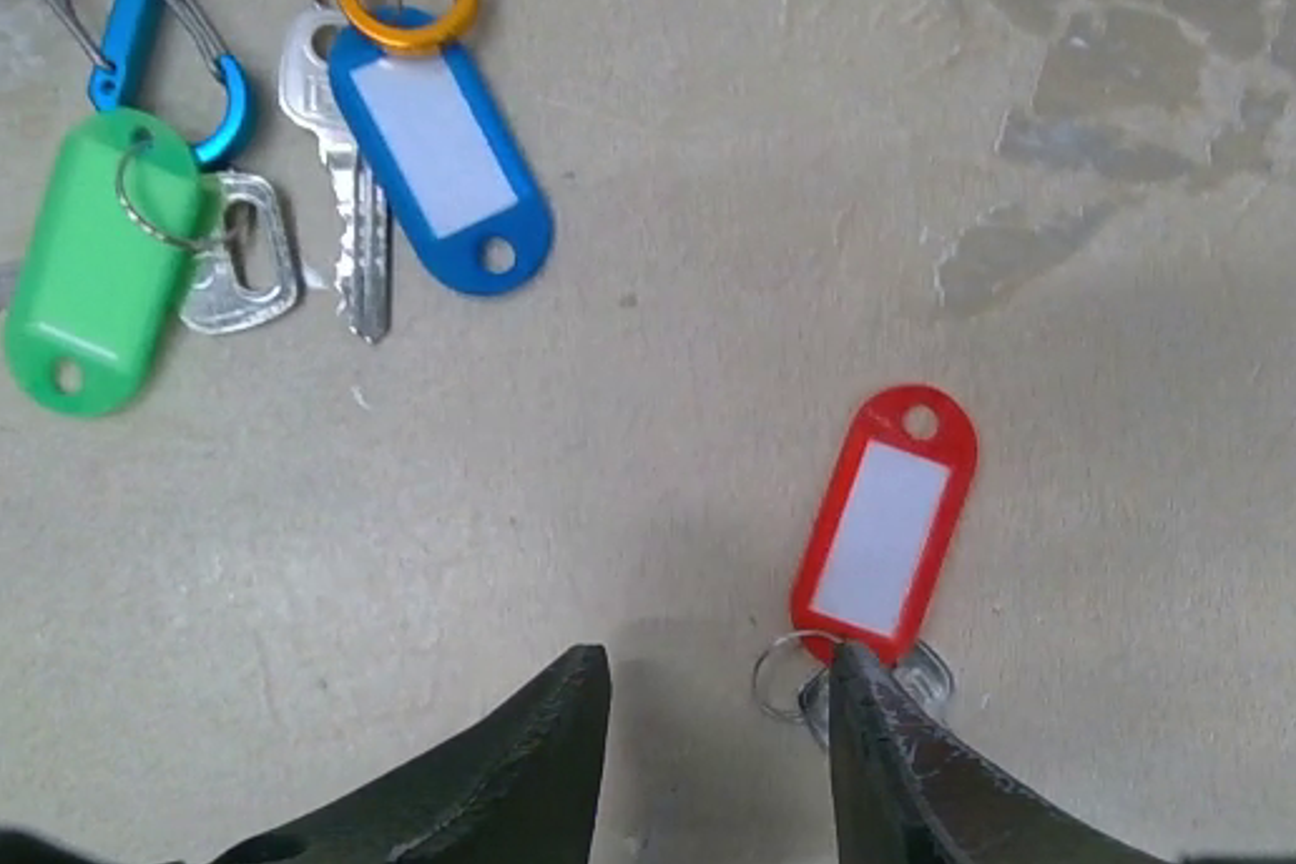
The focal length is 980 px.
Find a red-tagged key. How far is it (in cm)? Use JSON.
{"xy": [905, 465], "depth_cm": 16.4}
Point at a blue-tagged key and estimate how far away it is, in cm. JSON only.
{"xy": [438, 144], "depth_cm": 15.6}
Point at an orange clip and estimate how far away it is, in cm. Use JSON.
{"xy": [415, 43], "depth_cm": 15.2}
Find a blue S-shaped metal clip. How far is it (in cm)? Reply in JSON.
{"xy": [119, 56], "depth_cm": 15.0}
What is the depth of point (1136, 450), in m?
0.168
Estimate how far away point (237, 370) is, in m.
0.157
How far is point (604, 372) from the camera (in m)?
0.162
